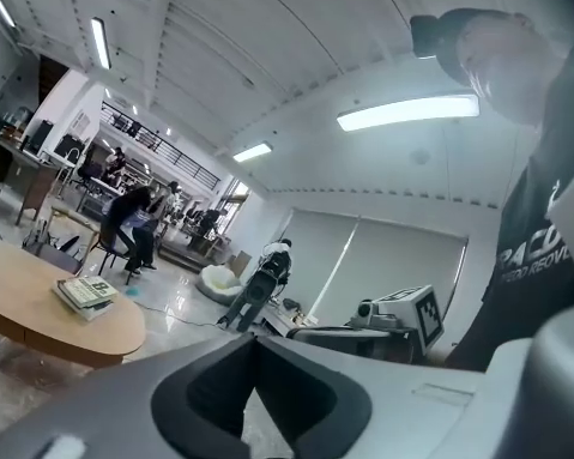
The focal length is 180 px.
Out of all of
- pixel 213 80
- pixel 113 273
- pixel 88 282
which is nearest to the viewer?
pixel 88 282

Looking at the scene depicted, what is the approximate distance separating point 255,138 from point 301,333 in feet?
11.564

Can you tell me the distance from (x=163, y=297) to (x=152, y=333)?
0.809 m

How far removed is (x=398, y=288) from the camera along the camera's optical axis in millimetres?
2403

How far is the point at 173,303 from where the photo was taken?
1.857 meters

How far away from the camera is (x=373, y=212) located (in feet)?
10.080

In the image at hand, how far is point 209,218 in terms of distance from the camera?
4912 millimetres

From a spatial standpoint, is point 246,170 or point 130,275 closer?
point 130,275

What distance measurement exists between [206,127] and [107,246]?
321.2 centimetres

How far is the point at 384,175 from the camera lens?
101.28 inches

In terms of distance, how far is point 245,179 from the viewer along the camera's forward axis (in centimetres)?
471.7

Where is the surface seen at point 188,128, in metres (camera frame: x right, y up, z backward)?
(-2.185, 2.431, -3.588)

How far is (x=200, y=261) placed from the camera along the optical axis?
4.138 metres

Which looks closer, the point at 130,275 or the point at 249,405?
the point at 249,405

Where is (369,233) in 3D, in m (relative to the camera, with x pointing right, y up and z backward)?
(1.437, -0.046, -3.106)

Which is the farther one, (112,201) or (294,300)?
(294,300)

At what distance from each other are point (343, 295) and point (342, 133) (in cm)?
236.6

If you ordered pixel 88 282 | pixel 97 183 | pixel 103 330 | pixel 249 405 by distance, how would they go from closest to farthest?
pixel 103 330, pixel 88 282, pixel 249 405, pixel 97 183

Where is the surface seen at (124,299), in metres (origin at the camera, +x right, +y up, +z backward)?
(-0.906, -0.383, -0.717)

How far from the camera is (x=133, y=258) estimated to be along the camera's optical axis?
5.642ft

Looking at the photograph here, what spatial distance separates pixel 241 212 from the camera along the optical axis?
5648mm

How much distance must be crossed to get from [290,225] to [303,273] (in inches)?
52.76

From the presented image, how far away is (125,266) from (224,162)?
339.1 centimetres
